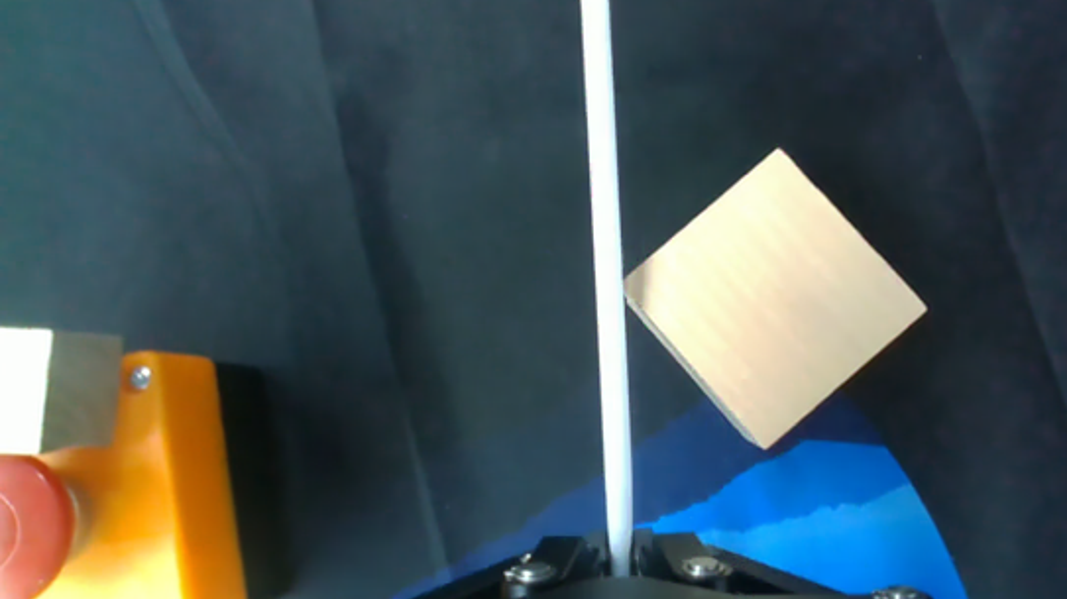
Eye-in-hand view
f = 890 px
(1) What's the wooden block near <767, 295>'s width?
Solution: approx. 2.3 inches
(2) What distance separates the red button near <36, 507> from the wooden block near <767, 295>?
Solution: approx. 7.4 inches
